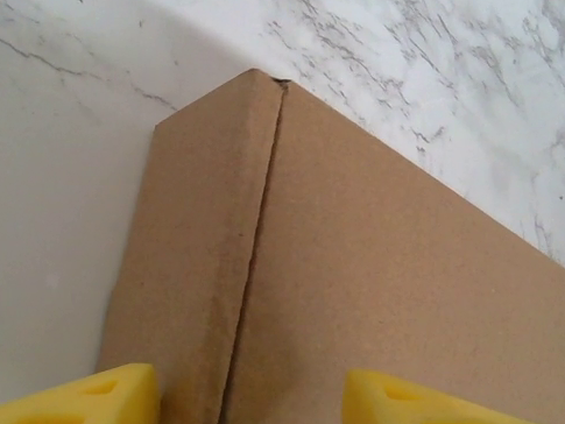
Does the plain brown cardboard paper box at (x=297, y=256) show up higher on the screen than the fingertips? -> yes
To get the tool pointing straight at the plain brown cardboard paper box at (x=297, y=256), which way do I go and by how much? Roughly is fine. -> right 10 millimeters, then up 19 millimeters
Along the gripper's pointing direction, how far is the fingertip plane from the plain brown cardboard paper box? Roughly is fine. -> 22 millimeters
